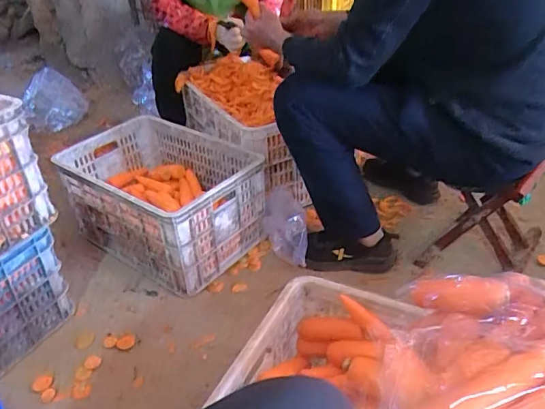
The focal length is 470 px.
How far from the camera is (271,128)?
4.075 feet

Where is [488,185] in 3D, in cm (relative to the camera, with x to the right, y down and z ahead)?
(52.2, -4.5, 113.0)

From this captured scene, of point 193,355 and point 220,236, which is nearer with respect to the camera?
point 193,355

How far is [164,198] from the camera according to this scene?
53.39 inches

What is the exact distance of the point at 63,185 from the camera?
4.365ft

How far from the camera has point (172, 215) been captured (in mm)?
1059

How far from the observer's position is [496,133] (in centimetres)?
100.0

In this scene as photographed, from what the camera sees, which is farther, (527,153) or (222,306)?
(222,306)

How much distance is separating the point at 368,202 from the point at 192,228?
45.2cm

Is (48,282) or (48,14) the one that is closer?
(48,282)

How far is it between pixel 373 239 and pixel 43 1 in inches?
90.48

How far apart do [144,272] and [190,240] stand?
0.220m

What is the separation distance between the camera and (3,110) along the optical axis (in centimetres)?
89.0

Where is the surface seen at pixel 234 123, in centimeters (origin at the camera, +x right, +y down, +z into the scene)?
(-11.1, -23.2, 134.7)

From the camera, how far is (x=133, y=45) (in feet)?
7.751

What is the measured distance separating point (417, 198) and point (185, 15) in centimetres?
102.5

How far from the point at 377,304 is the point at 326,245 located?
50.2 cm

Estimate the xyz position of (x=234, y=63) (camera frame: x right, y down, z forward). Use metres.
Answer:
(-0.131, -0.489, 1.628)

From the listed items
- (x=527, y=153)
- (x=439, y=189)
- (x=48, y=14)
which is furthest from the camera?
(x=48, y=14)

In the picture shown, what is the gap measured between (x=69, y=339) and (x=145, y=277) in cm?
22.8

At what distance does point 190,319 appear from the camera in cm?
111.5

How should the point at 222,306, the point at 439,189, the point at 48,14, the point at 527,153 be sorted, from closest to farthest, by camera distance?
the point at 527,153 < the point at 222,306 < the point at 439,189 < the point at 48,14

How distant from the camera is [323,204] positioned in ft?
4.073
